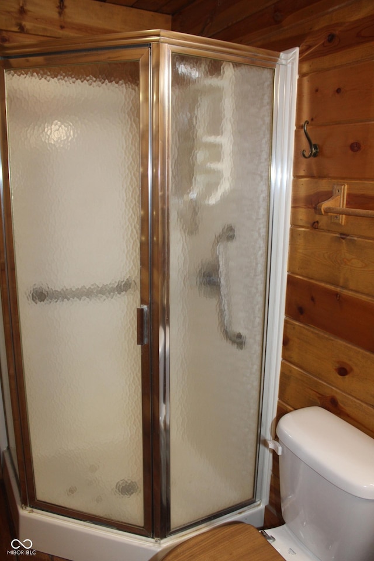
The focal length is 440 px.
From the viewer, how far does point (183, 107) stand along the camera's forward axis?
1.30 m

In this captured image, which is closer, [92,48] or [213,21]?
[92,48]

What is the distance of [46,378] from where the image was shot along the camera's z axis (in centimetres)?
158

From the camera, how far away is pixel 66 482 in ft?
5.42

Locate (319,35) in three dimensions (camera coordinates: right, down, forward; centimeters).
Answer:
(40, -74, 134)

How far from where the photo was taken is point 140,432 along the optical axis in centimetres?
151

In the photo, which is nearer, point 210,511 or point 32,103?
point 32,103

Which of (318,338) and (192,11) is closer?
(318,338)

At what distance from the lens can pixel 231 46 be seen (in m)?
1.33

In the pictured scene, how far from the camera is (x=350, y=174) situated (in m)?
1.29

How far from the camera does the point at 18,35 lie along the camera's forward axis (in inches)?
68.1

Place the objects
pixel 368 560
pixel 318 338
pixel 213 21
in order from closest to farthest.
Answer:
pixel 368 560, pixel 318 338, pixel 213 21

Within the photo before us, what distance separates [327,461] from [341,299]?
1.56 ft

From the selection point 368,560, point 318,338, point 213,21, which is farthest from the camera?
point 213,21

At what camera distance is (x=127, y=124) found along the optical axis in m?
1.33

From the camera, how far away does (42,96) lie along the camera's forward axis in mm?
1358

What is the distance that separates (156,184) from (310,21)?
70 centimetres

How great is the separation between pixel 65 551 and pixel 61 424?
1.62ft

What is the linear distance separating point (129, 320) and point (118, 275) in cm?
15

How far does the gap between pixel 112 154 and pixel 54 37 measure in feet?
2.64

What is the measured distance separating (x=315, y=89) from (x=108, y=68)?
0.64 meters

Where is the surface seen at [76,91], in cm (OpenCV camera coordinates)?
(-34, -57, 134)

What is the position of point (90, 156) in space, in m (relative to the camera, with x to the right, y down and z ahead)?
(-0.30, -0.39, 1.38)
